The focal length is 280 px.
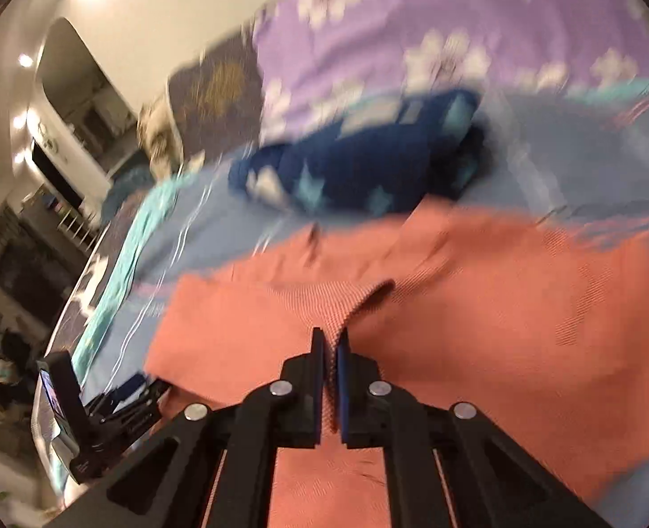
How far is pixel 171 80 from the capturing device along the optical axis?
0.90 metres

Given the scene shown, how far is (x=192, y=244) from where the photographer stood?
0.48 m

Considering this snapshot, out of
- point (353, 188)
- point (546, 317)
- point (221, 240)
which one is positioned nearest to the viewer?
point (546, 317)

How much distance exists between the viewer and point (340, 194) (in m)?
0.26

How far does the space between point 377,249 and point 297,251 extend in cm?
8.5

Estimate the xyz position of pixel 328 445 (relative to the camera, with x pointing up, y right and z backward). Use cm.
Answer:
(-11.6, 0.2, -14.9)

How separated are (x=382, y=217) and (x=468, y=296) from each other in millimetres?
111

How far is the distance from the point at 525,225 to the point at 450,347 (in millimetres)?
103

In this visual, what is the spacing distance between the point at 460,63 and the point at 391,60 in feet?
0.63

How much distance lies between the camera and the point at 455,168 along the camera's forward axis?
22.9 cm

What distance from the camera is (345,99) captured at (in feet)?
2.25

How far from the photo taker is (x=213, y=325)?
0.24 metres

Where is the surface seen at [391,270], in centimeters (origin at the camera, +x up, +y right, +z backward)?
(-0.5, 4.9, -19.7)

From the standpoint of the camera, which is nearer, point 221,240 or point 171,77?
point 221,240

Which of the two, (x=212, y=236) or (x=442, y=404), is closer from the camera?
(x=442, y=404)

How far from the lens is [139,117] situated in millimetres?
1051

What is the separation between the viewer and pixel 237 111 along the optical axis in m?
0.87

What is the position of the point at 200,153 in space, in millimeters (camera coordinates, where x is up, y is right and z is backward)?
(459, -518, -1001)

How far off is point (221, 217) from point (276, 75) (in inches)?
24.09

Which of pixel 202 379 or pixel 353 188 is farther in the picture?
pixel 353 188

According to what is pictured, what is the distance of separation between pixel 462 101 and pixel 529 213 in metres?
0.14

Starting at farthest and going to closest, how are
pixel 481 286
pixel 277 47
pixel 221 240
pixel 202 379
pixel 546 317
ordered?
pixel 277 47 > pixel 221 240 > pixel 202 379 > pixel 481 286 > pixel 546 317

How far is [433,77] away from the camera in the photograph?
1.845 feet
